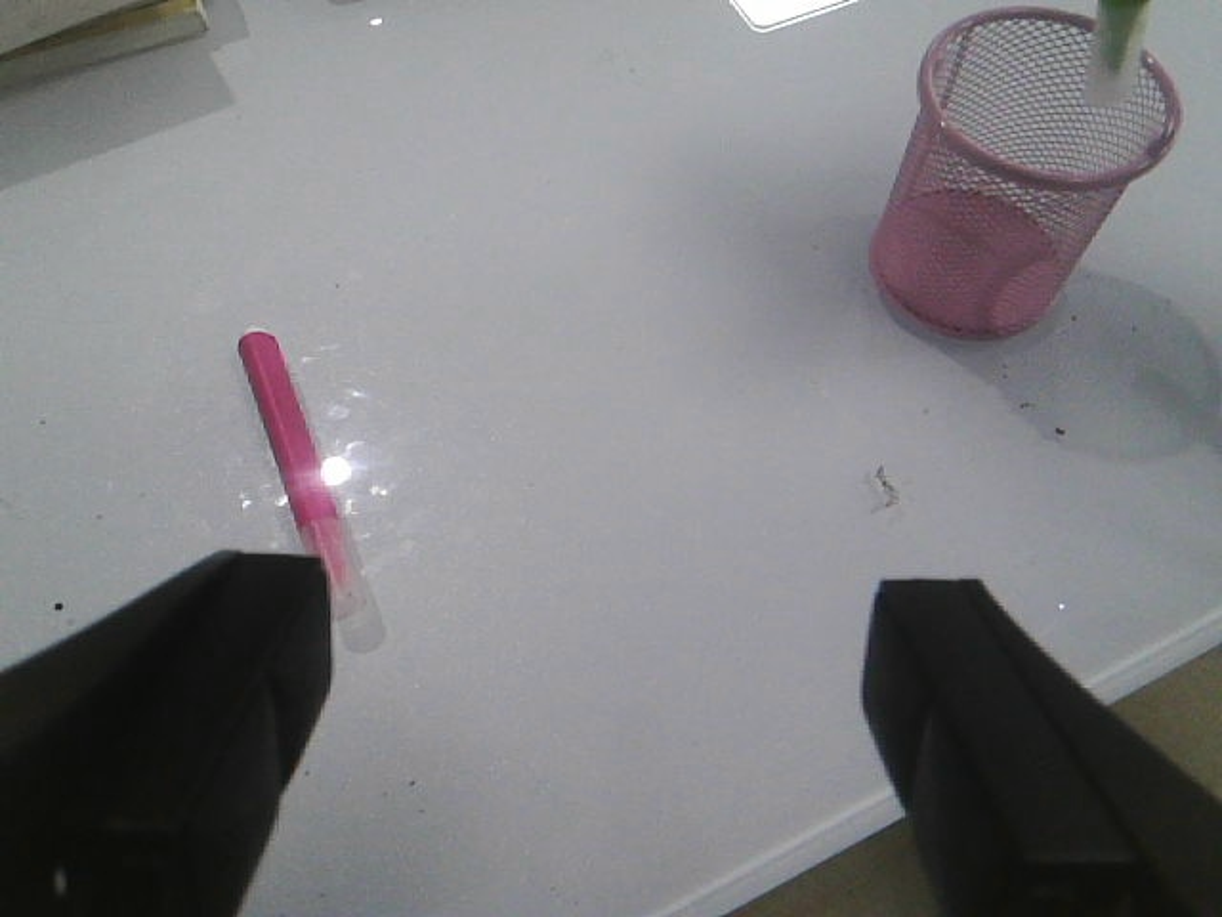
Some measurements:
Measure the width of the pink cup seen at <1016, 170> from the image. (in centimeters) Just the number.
8.0
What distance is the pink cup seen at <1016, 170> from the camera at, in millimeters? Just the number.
313
